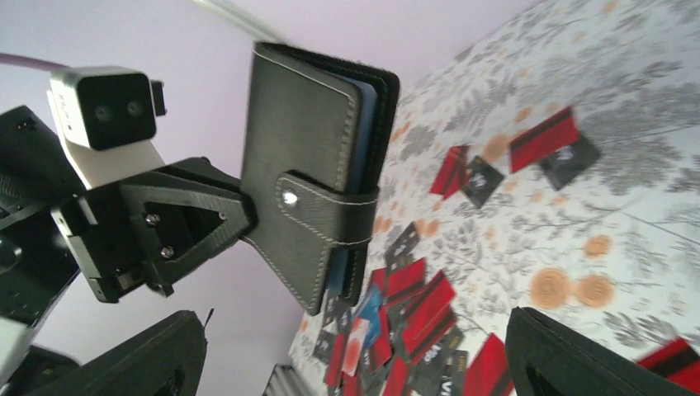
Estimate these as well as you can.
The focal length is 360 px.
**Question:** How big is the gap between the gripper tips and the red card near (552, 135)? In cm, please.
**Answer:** ~39.4 centimetres

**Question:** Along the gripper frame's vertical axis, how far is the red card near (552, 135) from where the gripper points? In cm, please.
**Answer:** 3.3 centimetres down

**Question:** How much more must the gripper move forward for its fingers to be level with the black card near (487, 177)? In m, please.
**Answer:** ~0.371 metres

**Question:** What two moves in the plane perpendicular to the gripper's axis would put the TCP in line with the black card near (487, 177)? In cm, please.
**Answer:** 16.9 centimetres right, 10.2 centimetres down

